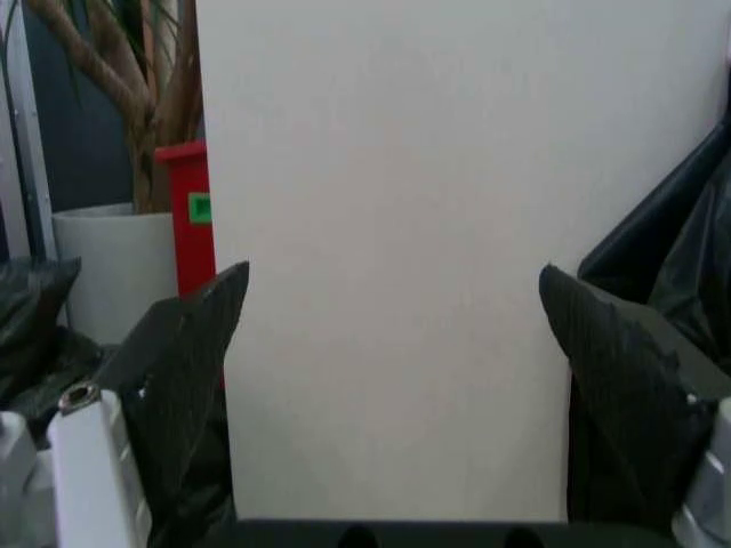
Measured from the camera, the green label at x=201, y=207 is 65.5cm away.
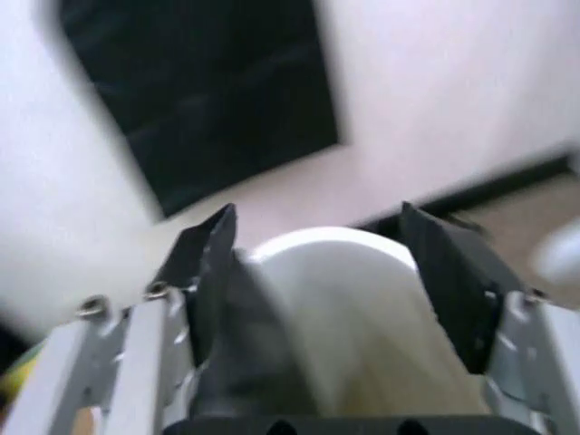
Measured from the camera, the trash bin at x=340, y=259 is 27.6cm away.
